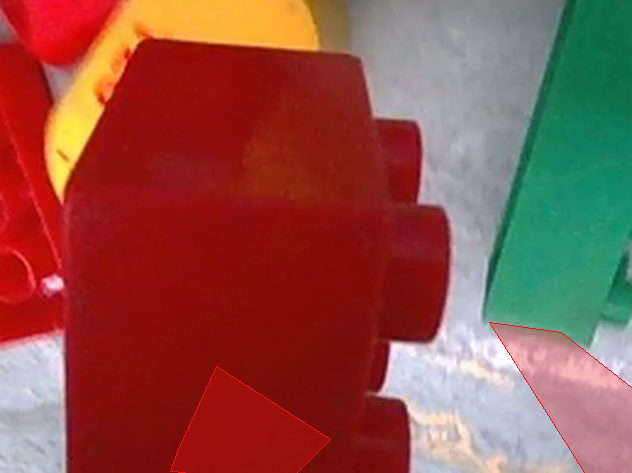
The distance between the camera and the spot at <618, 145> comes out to 16.2 cm.
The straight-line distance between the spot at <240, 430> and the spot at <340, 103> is 2.7 cm.
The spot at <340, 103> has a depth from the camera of 7.4 cm.
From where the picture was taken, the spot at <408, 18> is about 19.3 cm away.
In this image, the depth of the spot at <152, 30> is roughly 17.1 cm.
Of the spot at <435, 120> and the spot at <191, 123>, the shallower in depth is the spot at <191, 123>.
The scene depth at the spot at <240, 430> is 6.2 cm.
